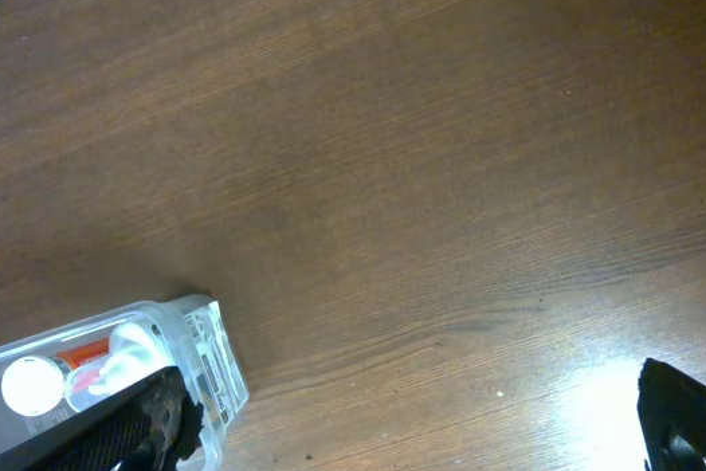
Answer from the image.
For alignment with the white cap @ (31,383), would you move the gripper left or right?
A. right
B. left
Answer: B. left
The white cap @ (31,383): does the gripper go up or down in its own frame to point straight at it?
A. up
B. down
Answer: B. down
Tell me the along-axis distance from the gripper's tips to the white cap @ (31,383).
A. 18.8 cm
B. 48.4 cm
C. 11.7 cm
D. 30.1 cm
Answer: C. 11.7 cm
